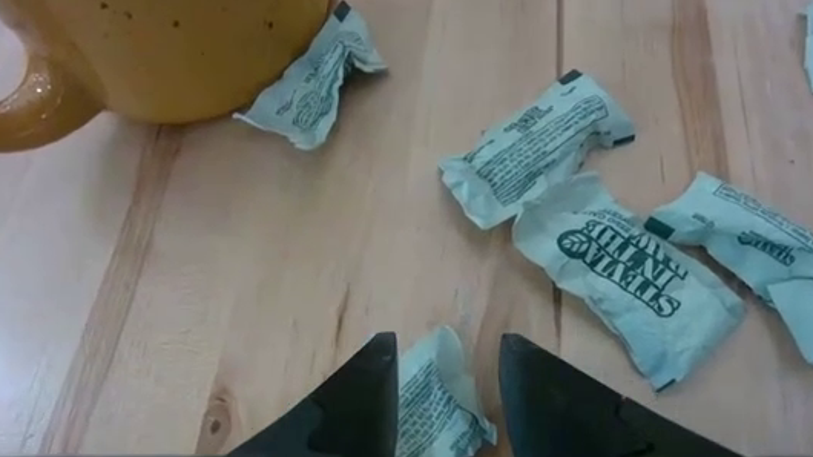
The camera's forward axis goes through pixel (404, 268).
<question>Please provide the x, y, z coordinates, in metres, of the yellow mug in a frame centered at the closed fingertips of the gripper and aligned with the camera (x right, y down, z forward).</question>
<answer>-0.076, -0.078, 0.027</answer>
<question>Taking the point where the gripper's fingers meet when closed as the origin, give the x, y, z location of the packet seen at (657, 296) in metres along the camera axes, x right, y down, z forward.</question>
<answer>0.049, -0.012, 0.007</answer>
